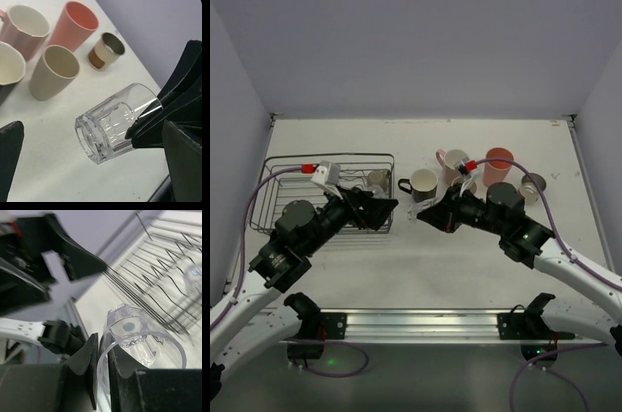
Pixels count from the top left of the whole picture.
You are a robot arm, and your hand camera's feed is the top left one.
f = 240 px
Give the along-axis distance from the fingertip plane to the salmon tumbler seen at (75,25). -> Estimated 36.7 centimeters.
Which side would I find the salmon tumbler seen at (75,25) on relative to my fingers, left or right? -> My answer: left.
